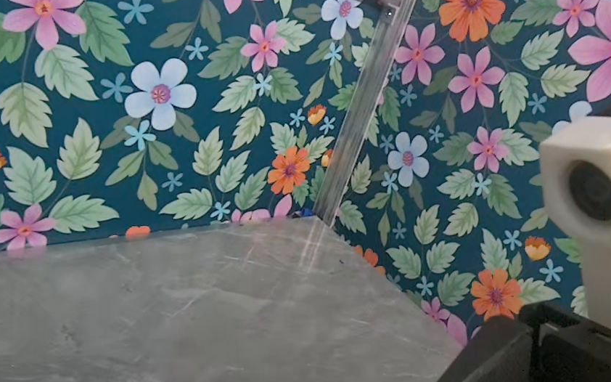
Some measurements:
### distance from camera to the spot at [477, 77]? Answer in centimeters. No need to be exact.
73 cm

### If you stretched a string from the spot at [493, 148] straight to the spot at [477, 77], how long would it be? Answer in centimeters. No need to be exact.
11 cm

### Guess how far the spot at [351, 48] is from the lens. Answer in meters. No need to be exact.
0.82 m

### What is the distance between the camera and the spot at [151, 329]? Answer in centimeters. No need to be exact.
57 cm

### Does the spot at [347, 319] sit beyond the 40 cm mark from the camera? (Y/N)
Y

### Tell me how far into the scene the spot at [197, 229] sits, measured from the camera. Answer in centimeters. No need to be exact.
78 cm

